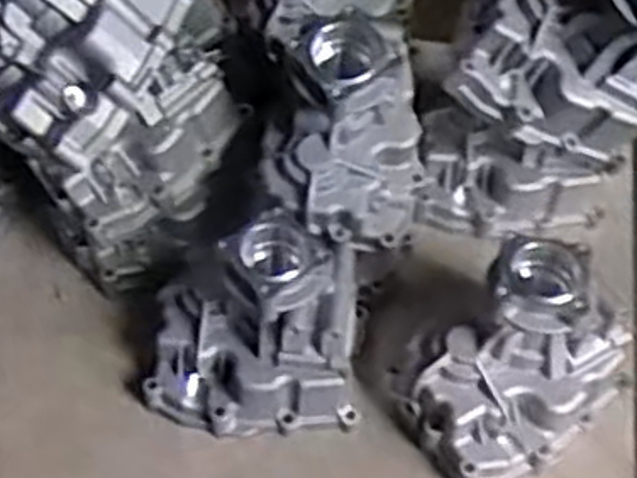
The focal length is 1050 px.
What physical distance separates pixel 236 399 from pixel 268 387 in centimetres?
4.1

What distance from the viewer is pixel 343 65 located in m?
1.080

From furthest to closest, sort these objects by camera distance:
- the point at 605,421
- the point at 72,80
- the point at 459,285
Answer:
the point at 459,285 > the point at 605,421 > the point at 72,80

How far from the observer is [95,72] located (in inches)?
41.32

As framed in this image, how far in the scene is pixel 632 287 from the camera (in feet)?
4.311

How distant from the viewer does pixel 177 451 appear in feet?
3.663

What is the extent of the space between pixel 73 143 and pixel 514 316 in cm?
45.9

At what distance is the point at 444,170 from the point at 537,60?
19.6 centimetres

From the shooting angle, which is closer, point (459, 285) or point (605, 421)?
point (605, 421)

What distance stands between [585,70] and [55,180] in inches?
23.06

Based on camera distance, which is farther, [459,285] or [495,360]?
[459,285]

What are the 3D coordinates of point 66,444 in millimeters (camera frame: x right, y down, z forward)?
(-270, 221, 1118)

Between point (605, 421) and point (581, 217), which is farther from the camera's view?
point (581, 217)

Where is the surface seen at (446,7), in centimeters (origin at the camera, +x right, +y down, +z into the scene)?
(19.3, -35.0, 160.8)

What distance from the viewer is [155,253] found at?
4.047 ft

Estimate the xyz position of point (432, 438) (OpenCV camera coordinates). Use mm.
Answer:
(118, 206, 1099)

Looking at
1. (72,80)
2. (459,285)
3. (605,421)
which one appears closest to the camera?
(72,80)

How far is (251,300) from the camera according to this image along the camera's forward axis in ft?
3.399

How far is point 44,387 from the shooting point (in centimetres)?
115.3

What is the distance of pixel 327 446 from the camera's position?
112.6 centimetres

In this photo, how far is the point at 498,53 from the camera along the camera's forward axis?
1163mm

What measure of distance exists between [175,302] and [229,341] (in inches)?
2.91

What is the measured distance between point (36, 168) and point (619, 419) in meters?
0.684
